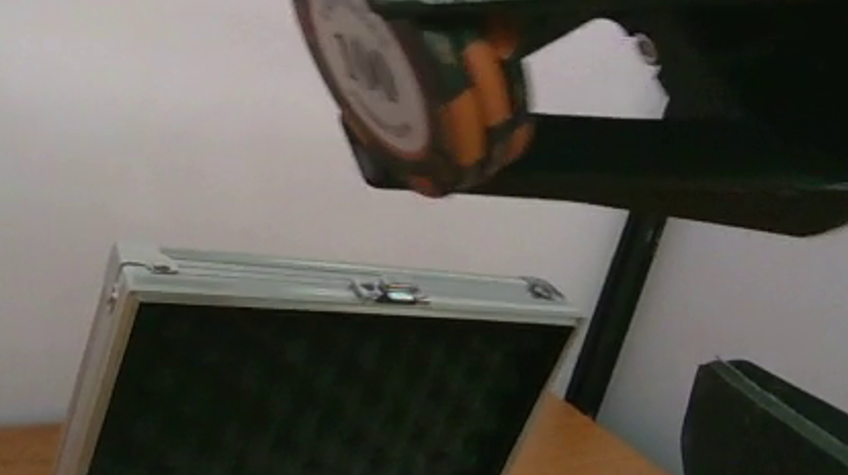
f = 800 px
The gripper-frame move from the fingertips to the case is 0.9 centimetres left, 18.1 centimetres down and 17.1 centimetres forward.
